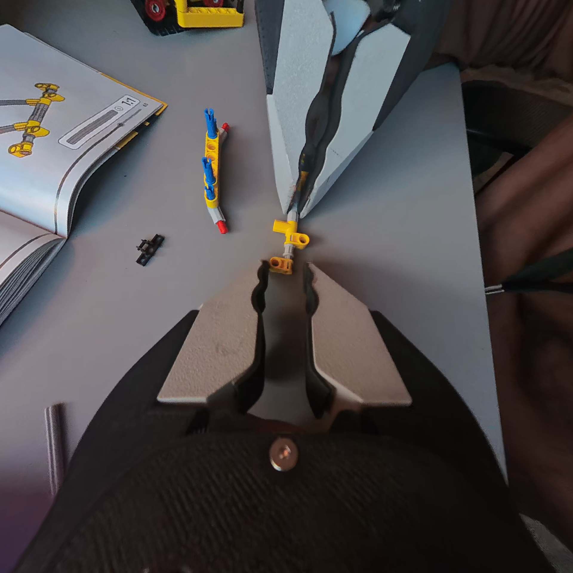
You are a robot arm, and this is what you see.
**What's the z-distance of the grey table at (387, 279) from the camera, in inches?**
~6.6 in.

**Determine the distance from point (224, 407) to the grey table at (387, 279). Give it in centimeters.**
~14.0 cm.

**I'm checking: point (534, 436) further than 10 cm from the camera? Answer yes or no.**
Yes.

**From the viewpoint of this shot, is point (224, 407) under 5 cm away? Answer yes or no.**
No.

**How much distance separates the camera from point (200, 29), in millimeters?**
~195 mm.

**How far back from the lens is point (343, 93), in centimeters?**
~12.6 cm.

